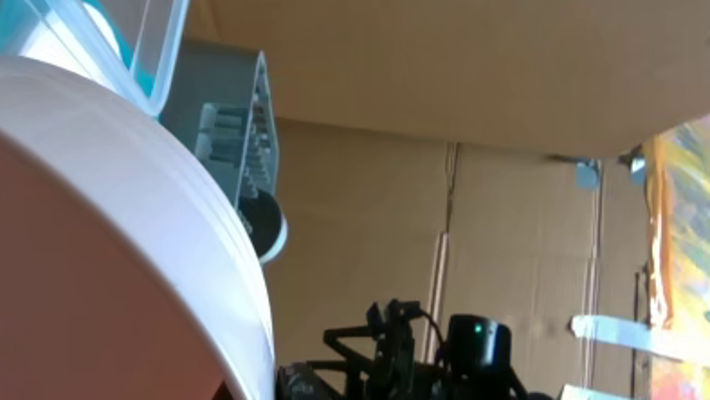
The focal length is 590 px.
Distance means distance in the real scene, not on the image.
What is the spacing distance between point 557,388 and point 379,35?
0.853m

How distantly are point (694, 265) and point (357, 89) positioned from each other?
0.847 metres

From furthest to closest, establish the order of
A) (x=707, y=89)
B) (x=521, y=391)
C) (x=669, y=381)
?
(x=669, y=381), (x=707, y=89), (x=521, y=391)

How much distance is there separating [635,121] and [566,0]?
38.4cm

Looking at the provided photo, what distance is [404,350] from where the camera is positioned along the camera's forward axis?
66.5 centimetres

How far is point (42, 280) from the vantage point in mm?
115

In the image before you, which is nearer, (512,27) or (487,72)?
(512,27)

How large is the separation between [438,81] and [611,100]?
0.259m

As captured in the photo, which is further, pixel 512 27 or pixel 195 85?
pixel 512 27

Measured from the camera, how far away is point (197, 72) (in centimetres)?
57.7

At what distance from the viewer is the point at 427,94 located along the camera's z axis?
99.0cm

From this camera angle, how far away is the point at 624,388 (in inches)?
50.76

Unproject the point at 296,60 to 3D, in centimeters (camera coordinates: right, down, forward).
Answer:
(-9.3, -21.8, 90.2)

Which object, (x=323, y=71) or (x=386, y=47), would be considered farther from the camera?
(x=323, y=71)

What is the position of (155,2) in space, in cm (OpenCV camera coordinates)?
(-8.5, -8.4, 23.8)

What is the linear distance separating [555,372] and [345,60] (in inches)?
31.65

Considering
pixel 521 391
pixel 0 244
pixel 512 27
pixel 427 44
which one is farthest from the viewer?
pixel 427 44

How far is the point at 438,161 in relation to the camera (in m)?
1.315

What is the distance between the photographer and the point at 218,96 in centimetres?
57.7

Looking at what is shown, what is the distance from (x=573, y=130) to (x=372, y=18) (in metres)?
0.483

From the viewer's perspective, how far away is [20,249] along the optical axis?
111 mm

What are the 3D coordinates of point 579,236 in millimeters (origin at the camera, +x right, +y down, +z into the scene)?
(471, 77, 1327)

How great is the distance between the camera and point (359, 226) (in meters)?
1.266
